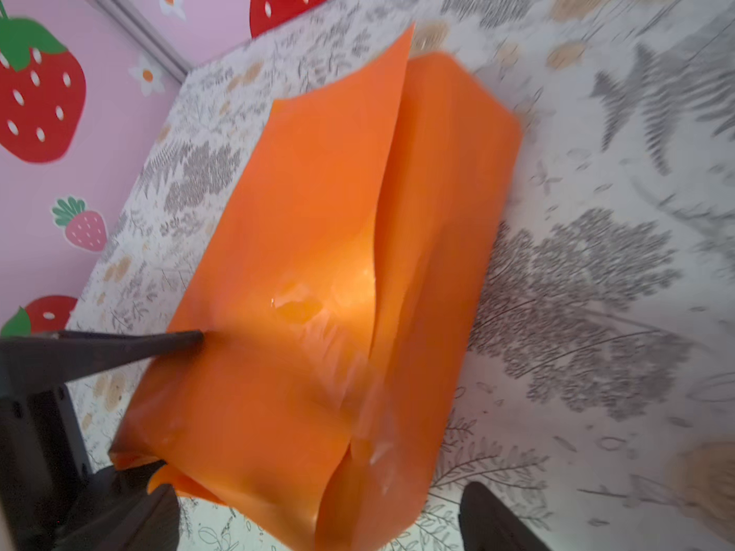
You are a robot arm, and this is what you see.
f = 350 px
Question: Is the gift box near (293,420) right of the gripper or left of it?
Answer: Left

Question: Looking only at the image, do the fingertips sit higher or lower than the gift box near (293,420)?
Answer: Lower

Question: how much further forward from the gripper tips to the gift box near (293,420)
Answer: Roughly 34 mm

